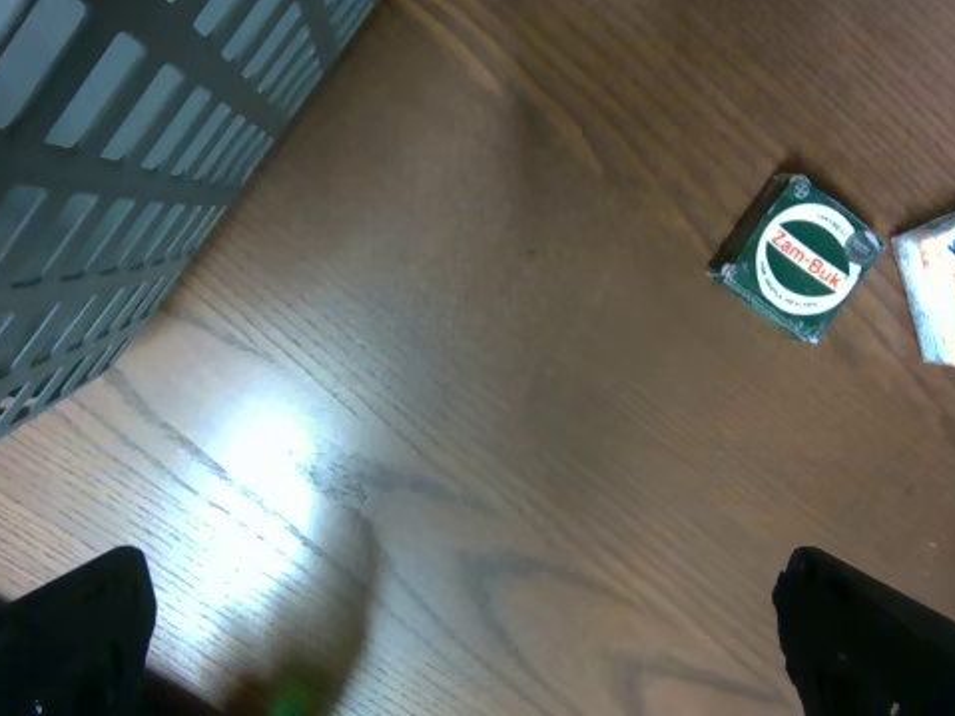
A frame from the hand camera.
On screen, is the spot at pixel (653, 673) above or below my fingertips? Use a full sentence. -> The spot at pixel (653, 673) appears below the fingertips in the 2D image.
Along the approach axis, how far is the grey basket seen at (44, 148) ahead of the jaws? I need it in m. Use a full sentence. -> To be level with the grey basket seen at (44, 148), the gripper must still advance 0.065 meters.
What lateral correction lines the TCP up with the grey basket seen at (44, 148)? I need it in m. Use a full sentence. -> The sideways correction needed to align the end effector with the grey basket seen at (44, 148) is 0.083 meters to the left.
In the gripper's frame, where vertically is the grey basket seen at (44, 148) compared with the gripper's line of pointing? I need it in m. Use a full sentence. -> Seen from the wrist camera, the grey basket seen at (44, 148) sits off the gripper axis vertically, at 0.053 meters up.
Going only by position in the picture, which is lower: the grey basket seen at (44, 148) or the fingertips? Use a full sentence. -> In the picture, the fingertips appear lower than the grey basket seen at (44, 148).
